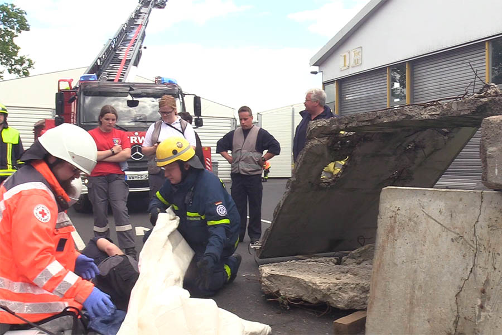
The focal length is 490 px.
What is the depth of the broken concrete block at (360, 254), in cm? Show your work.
Endpoints: (341, 259), (373, 258)
Real size ≈ 28.1 cm
Size in the image = √((373 − 341)² + (259 − 258)²) = 32 px
Distance = focal length × real size ÷ size in the image = 490 × 28.1 ÷ 32 = 430.3 cm
